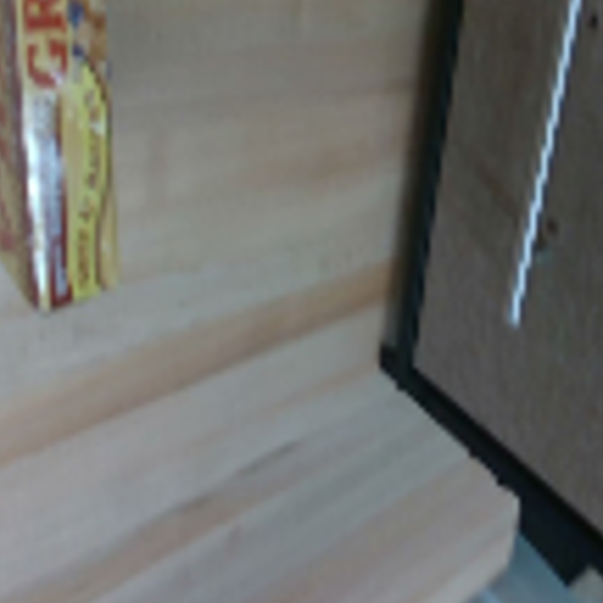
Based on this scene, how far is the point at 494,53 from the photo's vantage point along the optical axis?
0.546 meters

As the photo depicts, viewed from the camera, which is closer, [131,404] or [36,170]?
[36,170]

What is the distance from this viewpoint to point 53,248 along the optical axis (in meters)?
0.296

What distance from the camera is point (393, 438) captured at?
2.302 ft

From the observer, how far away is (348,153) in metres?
0.567

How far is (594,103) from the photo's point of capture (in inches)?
19.11

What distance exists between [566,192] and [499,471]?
0.181 meters

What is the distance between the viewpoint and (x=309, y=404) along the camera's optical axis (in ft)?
1.996

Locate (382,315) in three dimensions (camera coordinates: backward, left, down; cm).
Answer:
(-64.4, -7.6, 1.0)

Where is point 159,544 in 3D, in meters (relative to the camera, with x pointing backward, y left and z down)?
(-0.541, 0.111, 0.142)

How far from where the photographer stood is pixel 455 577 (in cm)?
85.7

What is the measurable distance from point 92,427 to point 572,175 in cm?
36.5

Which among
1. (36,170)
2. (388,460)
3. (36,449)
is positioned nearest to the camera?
(36,170)

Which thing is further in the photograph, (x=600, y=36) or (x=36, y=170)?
(x=600, y=36)

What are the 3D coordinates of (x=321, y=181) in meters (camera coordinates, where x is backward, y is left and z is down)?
(-0.554, -0.016, -0.072)

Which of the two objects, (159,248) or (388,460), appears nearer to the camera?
(159,248)

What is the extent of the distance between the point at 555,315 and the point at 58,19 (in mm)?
377

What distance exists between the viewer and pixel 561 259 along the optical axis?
50.2cm

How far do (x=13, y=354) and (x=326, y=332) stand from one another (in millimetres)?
262

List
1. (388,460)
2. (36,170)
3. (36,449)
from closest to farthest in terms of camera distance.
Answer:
(36,170), (36,449), (388,460)

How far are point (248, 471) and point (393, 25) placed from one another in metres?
0.302

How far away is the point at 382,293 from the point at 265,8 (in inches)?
9.23

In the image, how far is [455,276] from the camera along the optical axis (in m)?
0.584
